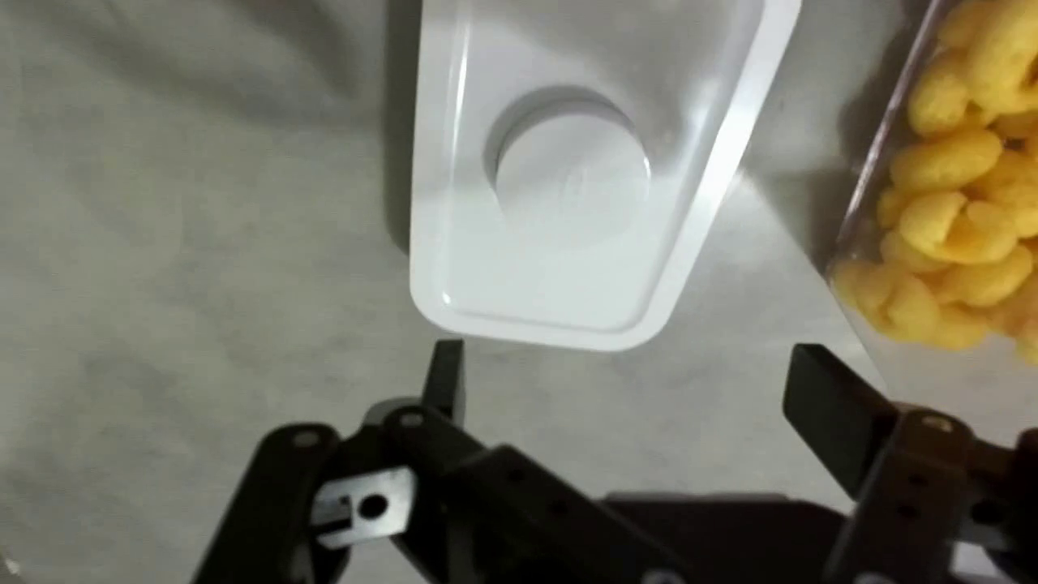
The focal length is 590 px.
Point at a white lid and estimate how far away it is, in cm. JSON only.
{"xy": [559, 276], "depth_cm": 26.5}
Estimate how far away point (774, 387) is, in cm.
31.4
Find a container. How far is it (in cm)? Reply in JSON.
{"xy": [879, 147], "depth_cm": 22.5}
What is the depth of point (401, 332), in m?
0.298
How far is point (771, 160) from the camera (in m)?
0.231
